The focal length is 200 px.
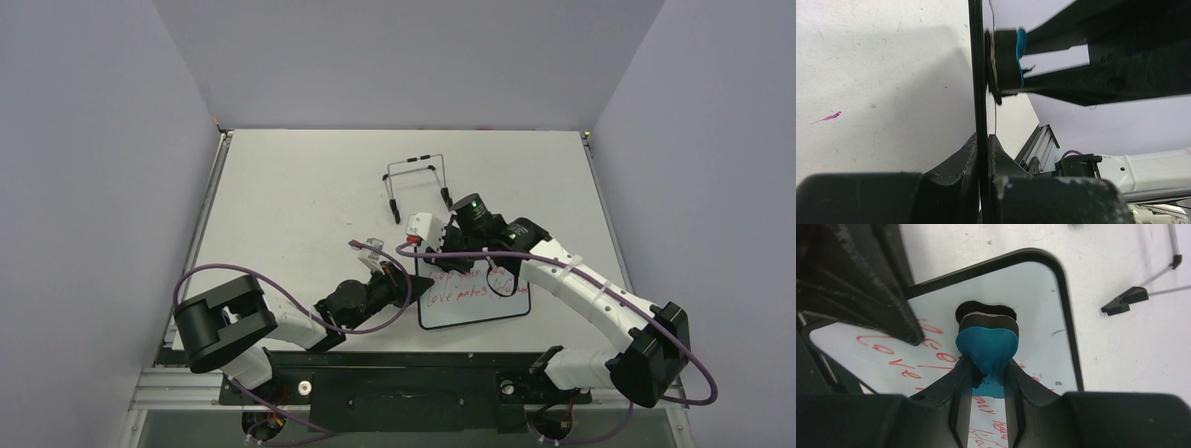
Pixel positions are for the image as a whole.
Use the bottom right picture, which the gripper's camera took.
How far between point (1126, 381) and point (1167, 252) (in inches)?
9.50

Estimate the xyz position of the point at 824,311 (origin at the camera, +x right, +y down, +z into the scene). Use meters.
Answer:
(-0.102, -0.015, 0.121)

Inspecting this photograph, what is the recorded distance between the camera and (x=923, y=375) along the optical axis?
0.607 ft

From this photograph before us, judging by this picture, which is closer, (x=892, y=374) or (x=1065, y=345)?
(x=1065, y=345)

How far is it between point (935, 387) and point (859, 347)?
0.116 meters

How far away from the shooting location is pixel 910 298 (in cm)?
12.7

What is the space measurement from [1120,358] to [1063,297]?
0.332 m

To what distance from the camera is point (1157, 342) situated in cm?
38.6

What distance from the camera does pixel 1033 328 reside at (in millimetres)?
134

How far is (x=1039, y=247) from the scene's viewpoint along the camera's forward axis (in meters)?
0.290

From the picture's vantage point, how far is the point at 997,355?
0.118 meters

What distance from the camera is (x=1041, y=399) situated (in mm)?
73

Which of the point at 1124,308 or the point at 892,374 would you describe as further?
the point at 1124,308

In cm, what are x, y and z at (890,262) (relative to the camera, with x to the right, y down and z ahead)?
(-5.9, -4.3, 11.7)

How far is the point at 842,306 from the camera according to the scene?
0.408 feet

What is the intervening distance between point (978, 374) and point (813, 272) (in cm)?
10.8

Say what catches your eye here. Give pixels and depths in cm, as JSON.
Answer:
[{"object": "blue eraser", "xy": [986, 345], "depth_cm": 11.5}]

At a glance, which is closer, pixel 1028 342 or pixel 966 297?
pixel 966 297
